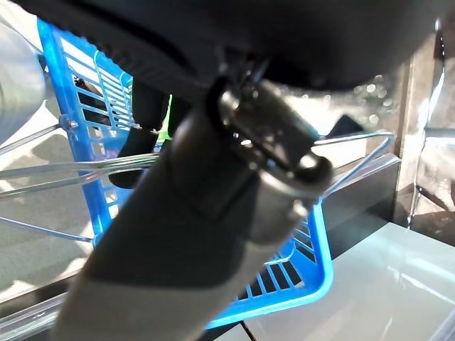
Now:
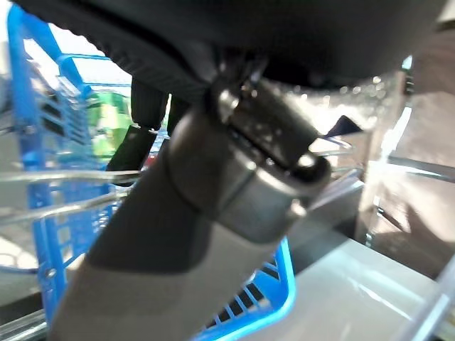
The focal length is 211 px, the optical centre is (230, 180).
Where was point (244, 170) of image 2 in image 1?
moved
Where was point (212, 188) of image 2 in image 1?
moved
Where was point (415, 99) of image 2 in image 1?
[450, 63]
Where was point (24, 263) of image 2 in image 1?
hidden
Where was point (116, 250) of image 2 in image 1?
on the gripper
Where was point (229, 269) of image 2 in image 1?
moved
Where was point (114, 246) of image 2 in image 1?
on the gripper
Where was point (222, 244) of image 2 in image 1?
moved
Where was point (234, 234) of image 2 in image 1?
moved
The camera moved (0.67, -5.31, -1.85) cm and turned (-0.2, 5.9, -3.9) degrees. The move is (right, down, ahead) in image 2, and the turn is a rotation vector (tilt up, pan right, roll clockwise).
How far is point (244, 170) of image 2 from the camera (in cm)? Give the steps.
Match in image 1: it moved, so can't triangulate
Depth: about 4.9 cm
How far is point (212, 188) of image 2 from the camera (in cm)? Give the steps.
Match in image 1: it moved, so can't triangulate
Depth: about 5.0 cm
